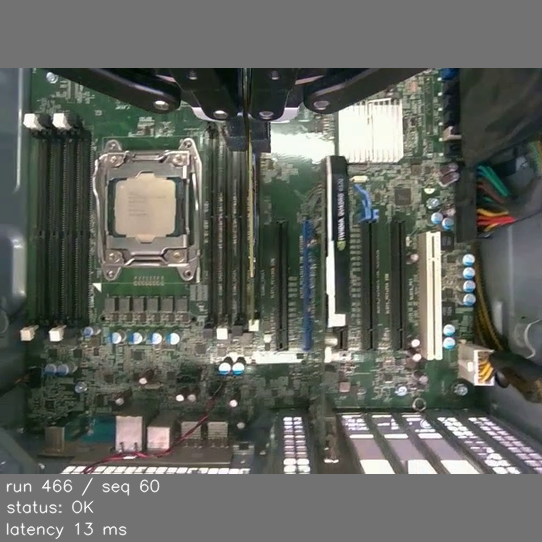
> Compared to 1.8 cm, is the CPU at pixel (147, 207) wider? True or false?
true
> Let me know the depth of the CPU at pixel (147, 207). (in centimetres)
23.5 cm
